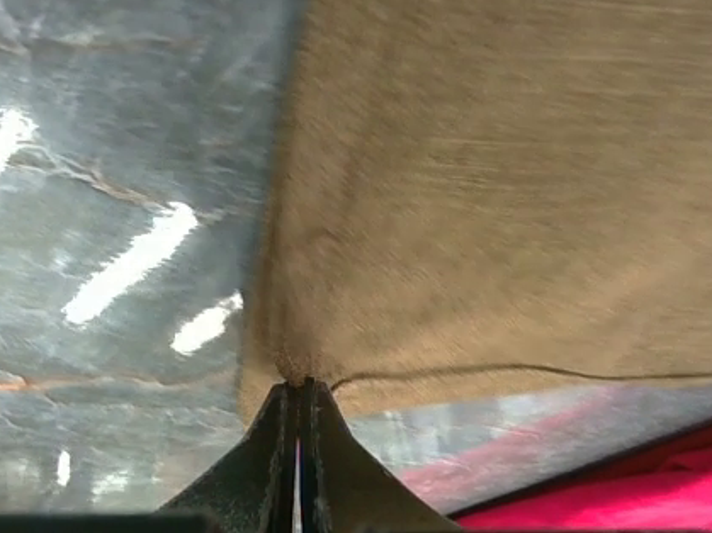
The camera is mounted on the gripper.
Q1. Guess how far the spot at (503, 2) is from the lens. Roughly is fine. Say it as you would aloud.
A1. eight centimetres

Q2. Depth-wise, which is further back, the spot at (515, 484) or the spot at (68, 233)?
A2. the spot at (515, 484)

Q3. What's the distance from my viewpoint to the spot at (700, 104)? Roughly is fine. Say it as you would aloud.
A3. eleven centimetres

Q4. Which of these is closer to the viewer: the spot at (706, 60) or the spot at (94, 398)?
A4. the spot at (706, 60)

